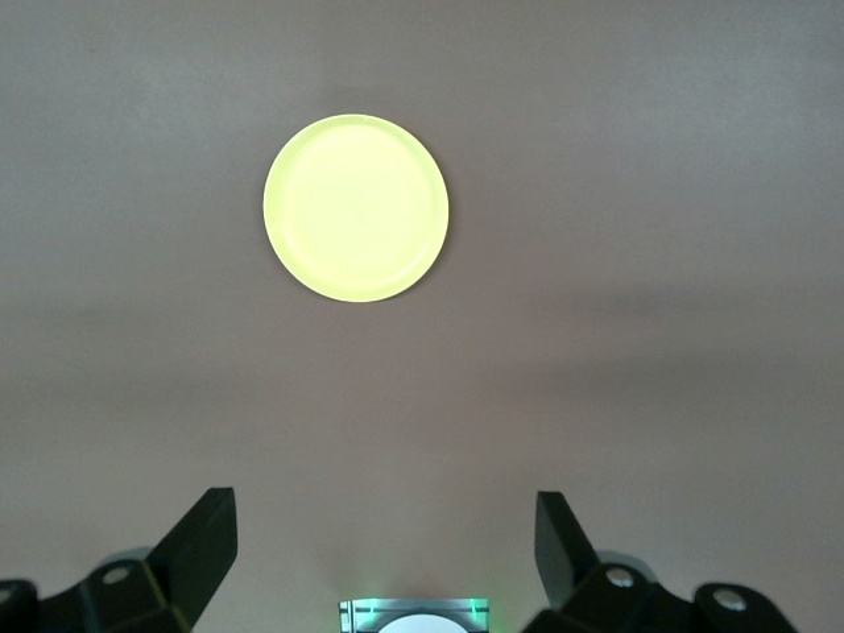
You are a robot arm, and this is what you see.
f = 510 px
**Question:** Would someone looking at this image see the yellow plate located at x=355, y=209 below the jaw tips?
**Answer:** No.

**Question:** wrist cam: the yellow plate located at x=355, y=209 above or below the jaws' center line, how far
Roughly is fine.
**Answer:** Jog 13 cm up.

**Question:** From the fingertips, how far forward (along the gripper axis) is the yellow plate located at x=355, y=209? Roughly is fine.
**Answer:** 38 cm ahead.

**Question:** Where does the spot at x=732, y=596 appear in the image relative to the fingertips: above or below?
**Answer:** The spot at x=732, y=596 appears below the fingertips in the image.

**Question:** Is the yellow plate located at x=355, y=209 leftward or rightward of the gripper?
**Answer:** Left, as far as I can tell.

